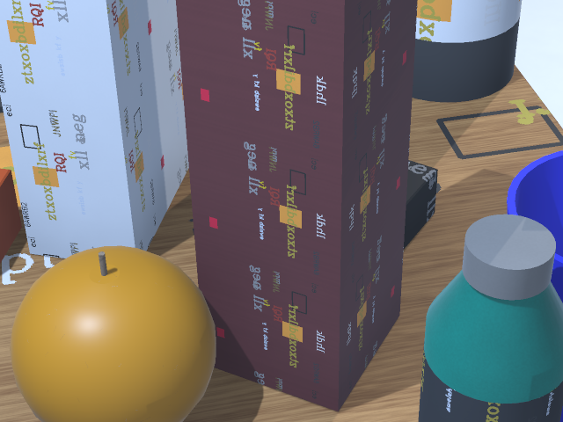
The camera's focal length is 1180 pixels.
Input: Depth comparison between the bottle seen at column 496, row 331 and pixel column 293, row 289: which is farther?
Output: Pixel column 293, row 289 is deeper.
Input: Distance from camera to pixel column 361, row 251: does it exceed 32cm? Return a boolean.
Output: true
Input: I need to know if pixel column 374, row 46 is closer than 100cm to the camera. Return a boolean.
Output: true
